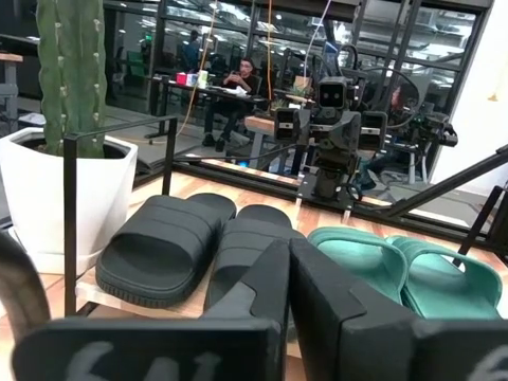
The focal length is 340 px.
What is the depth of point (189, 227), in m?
0.348
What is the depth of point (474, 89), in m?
4.747
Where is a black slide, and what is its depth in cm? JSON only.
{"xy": [155, 259], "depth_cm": 32.6}
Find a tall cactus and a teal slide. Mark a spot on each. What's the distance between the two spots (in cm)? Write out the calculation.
Tall cactus: at (70, 19), depth ~ 33.9 cm
Teal slide: at (357, 249), depth ~ 44.4 cm
Gap in the image plane ~ 40.1 cm
Depth gap = 44.4 - 33.9 = 10.5 cm
Total distance = sqrt(gap in the image plane**2 + depth gap**2) = sqrt(40.1**2 + 10.5**2) = 41.5 cm
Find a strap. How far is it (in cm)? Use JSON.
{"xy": [482, 275], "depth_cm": 37.6}
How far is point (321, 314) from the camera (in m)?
0.070
